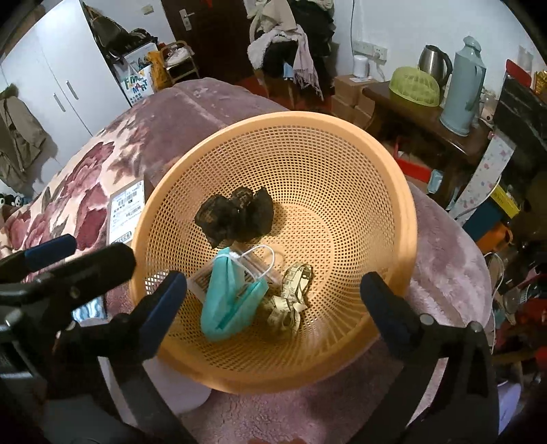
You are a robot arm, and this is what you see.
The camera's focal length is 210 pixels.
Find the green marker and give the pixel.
no green marker visible
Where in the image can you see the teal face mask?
(229, 304)
